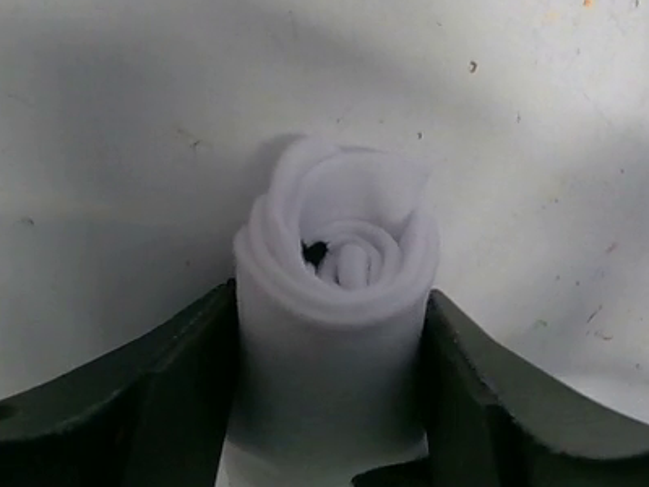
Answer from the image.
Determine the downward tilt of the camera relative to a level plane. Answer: 51 degrees
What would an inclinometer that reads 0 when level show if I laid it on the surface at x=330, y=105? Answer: 0 degrees
